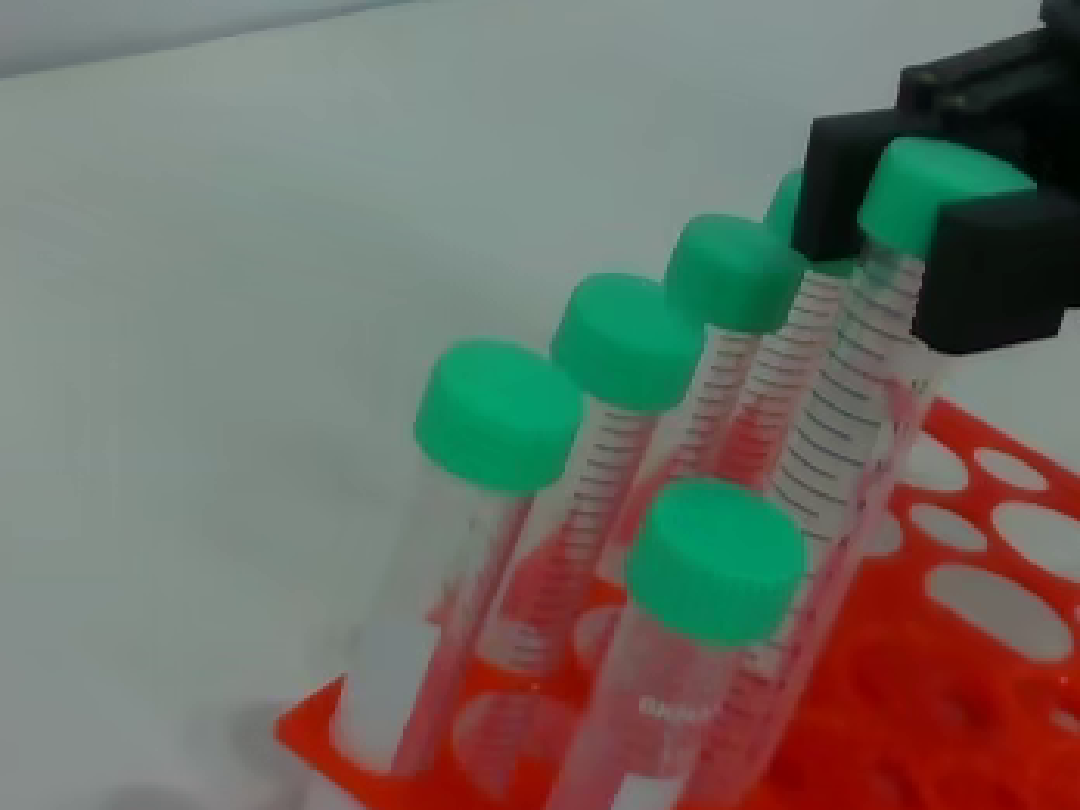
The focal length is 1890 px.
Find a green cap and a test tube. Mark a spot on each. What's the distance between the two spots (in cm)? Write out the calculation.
Green cap: pixel (715, 563), depth ≈ 22.0 cm
Test tube: pixel (501, 411), depth ≈ 23.2 cm
Offset across the image ≈ 3.0 cm
Depth offset = 23.2 - 22.0 = 1.2 cm
Distance = √(offset across the image² + depth offset²) = √(3.0² + 1.2²) = 3.2 cm
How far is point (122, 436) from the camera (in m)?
0.402
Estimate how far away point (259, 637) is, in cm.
36.2
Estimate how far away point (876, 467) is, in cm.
28.4
